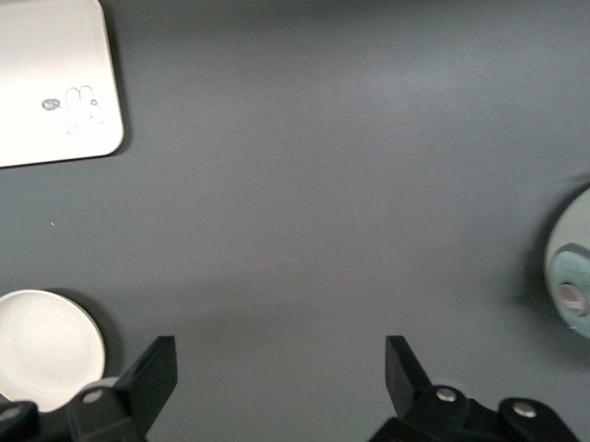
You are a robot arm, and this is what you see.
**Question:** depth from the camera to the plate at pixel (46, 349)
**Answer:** 563mm

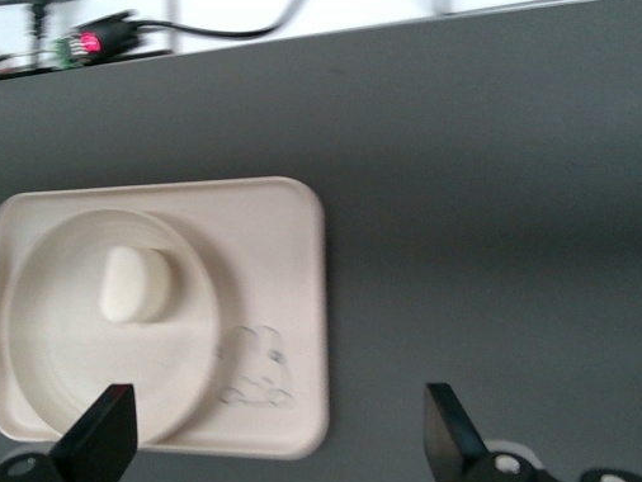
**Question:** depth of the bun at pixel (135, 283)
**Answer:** 423mm

